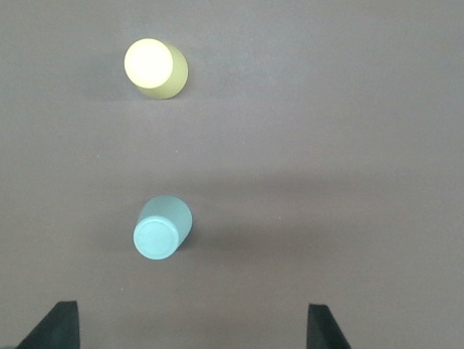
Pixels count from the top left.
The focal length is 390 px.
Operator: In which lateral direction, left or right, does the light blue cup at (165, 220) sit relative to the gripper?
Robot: left
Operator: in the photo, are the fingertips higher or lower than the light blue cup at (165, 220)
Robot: lower
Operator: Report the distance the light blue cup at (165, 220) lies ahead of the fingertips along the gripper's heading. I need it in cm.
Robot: 30.7cm
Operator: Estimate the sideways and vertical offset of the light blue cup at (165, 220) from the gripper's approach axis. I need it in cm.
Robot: left: 5.6cm and down: 3.5cm
